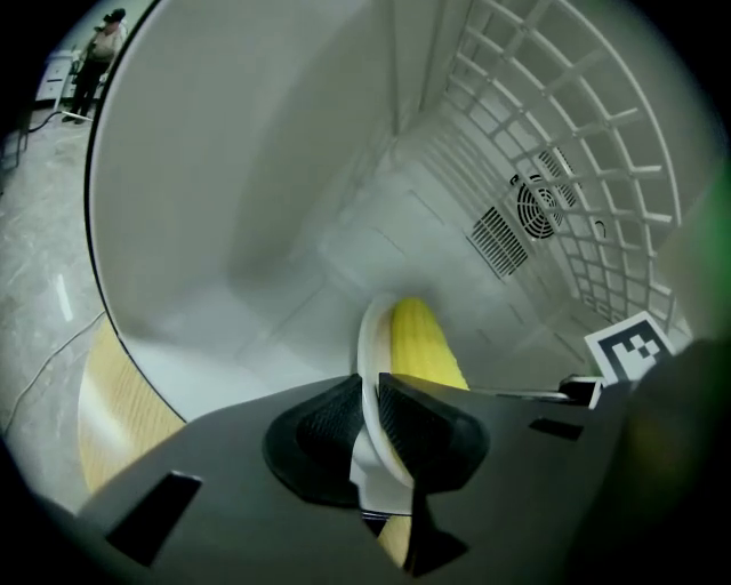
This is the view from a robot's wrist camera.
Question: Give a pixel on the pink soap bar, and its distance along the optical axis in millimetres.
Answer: Not in the image

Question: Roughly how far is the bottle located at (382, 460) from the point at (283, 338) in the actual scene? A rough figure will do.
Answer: Not in the image

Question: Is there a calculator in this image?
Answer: No

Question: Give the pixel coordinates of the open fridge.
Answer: (252, 171)

